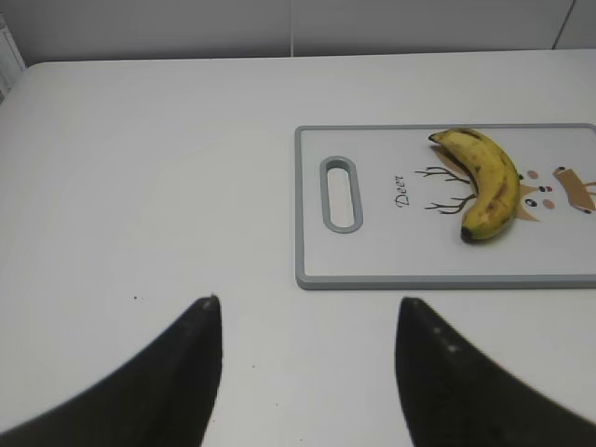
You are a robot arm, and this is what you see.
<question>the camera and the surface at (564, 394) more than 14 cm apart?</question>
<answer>yes</answer>
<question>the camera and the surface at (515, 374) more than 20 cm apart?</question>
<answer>yes</answer>
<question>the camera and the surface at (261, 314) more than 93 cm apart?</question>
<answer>no</answer>
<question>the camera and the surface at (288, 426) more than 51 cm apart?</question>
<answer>no</answer>
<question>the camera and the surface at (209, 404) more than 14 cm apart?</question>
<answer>no</answer>
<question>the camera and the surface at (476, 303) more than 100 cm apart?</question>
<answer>no</answer>
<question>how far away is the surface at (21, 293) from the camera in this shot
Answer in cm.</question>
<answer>approx. 40.0 cm</answer>
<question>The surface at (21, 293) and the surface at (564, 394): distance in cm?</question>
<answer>approx. 44.5 cm</answer>
